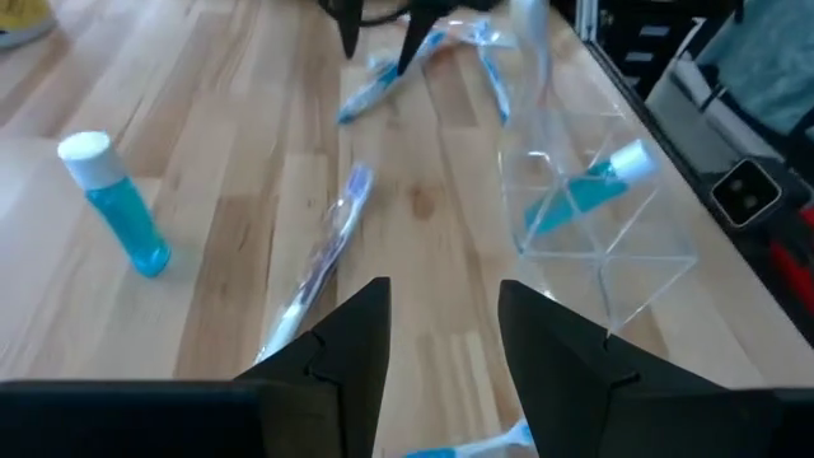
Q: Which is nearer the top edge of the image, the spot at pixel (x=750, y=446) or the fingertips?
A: The fingertips
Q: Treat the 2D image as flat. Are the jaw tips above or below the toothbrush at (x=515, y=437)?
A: Above
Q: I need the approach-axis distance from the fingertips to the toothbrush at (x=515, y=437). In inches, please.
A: About 2.9 in
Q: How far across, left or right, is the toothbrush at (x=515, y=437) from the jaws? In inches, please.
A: 1.9 in right
